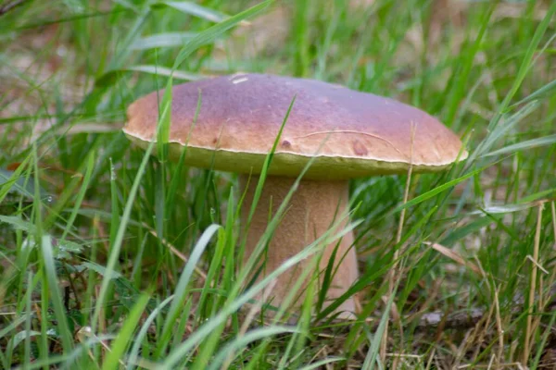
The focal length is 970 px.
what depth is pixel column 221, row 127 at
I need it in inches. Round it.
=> 16 inches.
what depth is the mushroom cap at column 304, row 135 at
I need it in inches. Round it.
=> 16 inches.
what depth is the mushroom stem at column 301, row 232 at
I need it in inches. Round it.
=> 18 inches.
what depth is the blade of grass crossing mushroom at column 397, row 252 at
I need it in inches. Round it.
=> 16 inches.
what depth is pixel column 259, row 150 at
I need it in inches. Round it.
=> 15 inches.
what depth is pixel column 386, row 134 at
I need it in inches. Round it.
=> 16 inches.
